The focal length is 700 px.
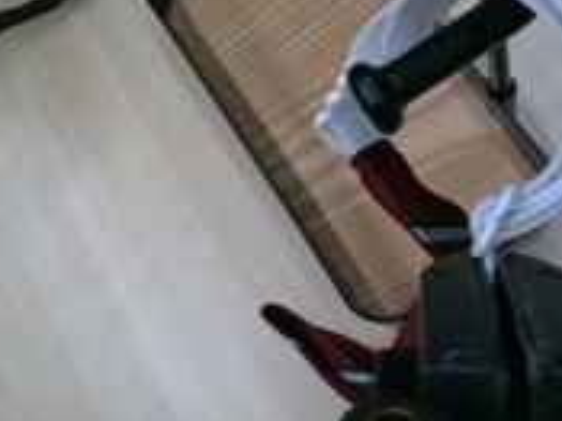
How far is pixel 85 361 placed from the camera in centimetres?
33.3

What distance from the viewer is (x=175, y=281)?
33.0 cm

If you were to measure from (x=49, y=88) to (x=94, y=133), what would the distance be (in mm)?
35

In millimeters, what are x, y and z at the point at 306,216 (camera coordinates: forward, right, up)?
(312, 12, -3)

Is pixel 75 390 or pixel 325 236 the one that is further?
pixel 75 390

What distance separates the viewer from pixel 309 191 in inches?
12.32

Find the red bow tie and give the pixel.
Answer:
(399, 200)

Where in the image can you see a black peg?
(447, 56)

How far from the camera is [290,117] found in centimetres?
32.3

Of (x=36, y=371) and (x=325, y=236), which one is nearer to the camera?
(x=325, y=236)

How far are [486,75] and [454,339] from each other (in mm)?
232

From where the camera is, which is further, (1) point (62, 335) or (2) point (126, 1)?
(2) point (126, 1)

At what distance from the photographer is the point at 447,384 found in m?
0.072

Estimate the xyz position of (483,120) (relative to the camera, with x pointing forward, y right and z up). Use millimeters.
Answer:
(297, 88, 39)

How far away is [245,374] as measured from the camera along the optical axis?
0.310 meters

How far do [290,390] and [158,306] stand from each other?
7.2 centimetres

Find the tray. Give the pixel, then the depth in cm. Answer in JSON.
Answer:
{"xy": [271, 33], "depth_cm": 33.6}

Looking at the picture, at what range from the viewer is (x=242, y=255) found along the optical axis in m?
0.324

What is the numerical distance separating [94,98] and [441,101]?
169mm

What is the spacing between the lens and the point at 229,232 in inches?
12.91
